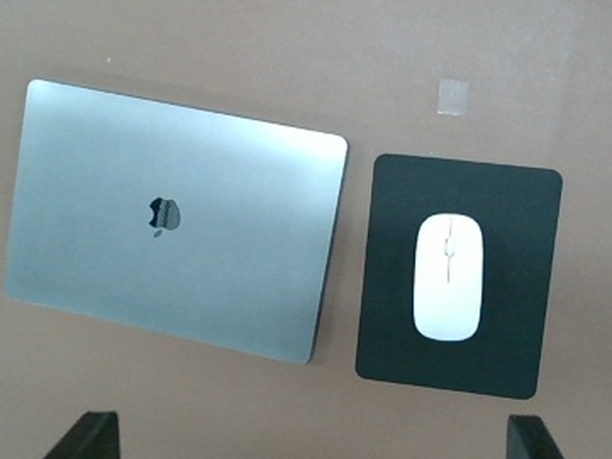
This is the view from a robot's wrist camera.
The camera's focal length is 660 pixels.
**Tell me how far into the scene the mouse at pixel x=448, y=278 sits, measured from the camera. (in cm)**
Roughly 56.9 cm

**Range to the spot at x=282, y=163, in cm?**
Roughly 58.5 cm

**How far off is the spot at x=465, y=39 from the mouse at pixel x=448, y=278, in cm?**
Roughly 20.7 cm

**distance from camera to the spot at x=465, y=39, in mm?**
Roughly 544 mm

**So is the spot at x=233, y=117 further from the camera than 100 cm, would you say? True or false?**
False

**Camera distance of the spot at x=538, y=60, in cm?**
Roughly 53.5 cm

